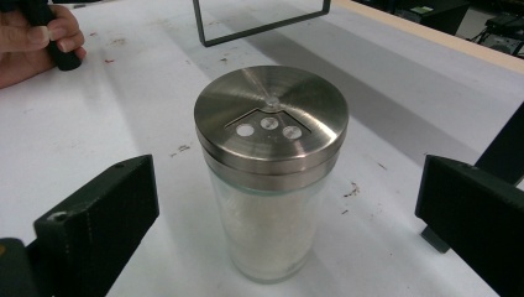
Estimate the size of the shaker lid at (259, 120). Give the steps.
Physical size: about 4.5 cm
Opposite edges: (195, 120), (347, 120)
Apparent size = 347 - 195 = 152 px
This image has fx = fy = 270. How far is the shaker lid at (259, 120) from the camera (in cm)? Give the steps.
Depth = focal length * physical size / apparent size = 270 * 4.5 / 152 = 8.0 cm
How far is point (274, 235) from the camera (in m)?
0.10
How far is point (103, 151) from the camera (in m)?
0.21
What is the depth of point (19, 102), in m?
0.26
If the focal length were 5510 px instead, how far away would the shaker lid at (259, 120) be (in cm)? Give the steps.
Depth = focal length * physical size / apparent size = 5510 * 4.5 / 152 = 163.1 cm
